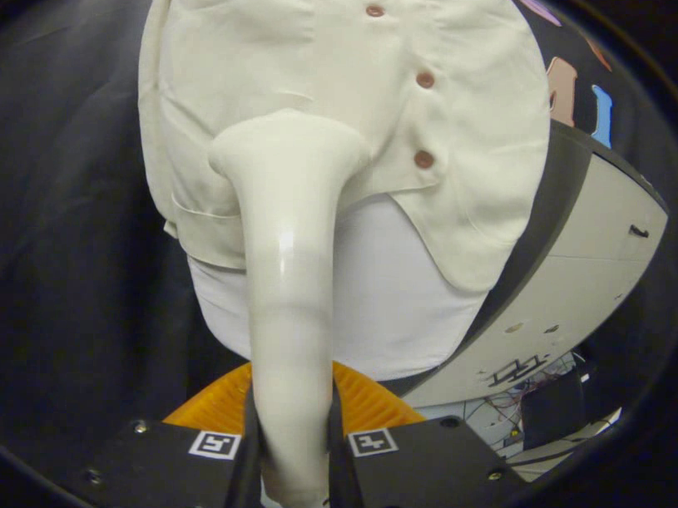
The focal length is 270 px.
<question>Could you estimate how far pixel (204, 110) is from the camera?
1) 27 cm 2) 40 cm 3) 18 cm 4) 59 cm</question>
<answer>3</answer>
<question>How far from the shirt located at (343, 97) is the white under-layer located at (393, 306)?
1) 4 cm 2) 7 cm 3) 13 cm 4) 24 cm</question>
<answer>4</answer>
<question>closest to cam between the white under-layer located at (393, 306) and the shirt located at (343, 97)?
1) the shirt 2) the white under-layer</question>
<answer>1</answer>
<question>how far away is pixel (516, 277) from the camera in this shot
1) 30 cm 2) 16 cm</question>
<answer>1</answer>
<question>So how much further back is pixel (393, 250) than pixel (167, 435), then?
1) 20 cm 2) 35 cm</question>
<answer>1</answer>
